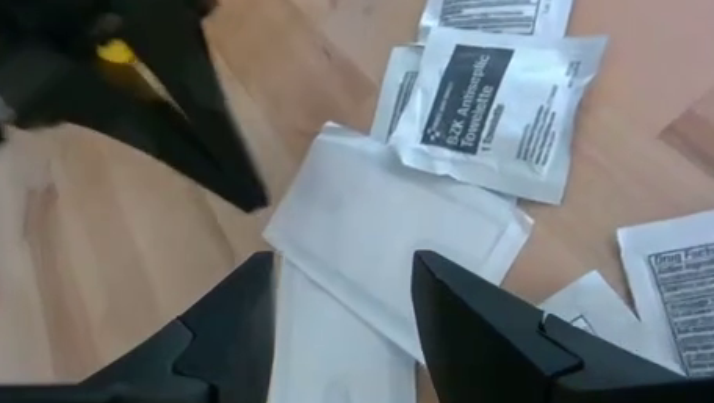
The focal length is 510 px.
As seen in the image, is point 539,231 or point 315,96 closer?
point 539,231

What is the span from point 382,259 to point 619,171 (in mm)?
74

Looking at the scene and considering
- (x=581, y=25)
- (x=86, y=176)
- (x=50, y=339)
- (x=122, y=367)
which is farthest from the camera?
(x=86, y=176)

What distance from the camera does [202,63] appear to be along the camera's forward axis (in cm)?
15.5

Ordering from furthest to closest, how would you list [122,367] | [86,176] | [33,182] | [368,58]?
[33,182]
[86,176]
[368,58]
[122,367]

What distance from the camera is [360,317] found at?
172mm

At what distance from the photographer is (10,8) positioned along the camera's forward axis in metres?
0.132

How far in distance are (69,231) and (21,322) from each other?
59mm

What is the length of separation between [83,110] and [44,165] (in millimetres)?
200

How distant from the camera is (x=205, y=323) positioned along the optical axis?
71 mm

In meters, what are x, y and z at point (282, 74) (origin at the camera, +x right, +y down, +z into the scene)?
(-0.033, -0.056, 0.223)

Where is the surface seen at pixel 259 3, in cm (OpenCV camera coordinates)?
(-4.8, -9.6, 24.5)

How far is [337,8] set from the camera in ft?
0.712

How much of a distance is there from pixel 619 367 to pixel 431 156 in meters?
0.115

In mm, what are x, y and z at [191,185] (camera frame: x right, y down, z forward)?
(-77, -7, 232)

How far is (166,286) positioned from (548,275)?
0.157 metres

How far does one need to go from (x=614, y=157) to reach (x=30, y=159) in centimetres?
33.6

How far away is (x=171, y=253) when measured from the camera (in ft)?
0.741

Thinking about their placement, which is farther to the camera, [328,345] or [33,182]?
[33,182]

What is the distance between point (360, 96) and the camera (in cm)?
19.8

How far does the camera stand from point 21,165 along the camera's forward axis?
325 millimetres

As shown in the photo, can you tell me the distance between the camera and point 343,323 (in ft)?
0.573
